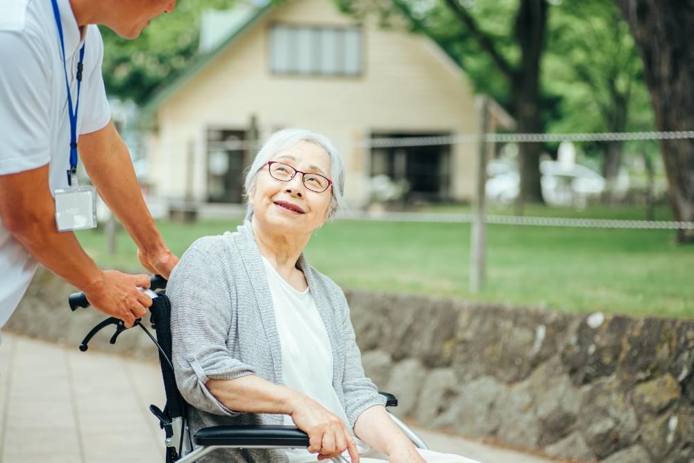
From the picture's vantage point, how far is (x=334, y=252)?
995 cm

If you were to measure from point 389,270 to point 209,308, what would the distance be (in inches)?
224

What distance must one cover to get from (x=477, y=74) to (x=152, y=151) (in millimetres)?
8718

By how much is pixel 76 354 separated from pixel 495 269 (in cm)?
350

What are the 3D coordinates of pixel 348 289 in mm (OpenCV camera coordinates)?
(12, 388, 6754)

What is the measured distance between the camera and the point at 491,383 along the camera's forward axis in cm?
574

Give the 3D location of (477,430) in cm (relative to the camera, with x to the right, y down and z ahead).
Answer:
(74, 113, 573)

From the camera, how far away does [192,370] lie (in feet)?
8.25

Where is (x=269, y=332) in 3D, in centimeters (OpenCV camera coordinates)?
(-20, 27, 266)

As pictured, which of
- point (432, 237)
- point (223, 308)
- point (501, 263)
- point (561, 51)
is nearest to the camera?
point (223, 308)

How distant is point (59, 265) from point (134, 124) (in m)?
28.8

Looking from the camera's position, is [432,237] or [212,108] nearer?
[432,237]

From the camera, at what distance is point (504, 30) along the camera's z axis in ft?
89.9

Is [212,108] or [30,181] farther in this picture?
[212,108]

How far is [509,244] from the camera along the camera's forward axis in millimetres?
10922

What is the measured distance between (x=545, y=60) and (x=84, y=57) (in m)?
32.4

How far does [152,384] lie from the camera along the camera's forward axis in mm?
7164

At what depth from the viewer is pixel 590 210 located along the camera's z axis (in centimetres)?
1734

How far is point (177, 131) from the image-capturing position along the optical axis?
25750 millimetres

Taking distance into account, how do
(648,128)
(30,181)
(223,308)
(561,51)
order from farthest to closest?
(648,128) > (561,51) > (223,308) > (30,181)

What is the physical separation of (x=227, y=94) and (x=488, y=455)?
68.6 ft

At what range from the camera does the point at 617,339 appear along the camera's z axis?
5172 mm

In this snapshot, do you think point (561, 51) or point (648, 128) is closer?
point (561, 51)
